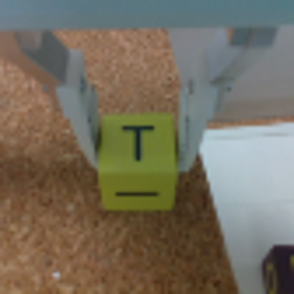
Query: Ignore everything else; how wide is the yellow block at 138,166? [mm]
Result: 33 millimeters
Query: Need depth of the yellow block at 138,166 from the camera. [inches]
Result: 6.2 inches
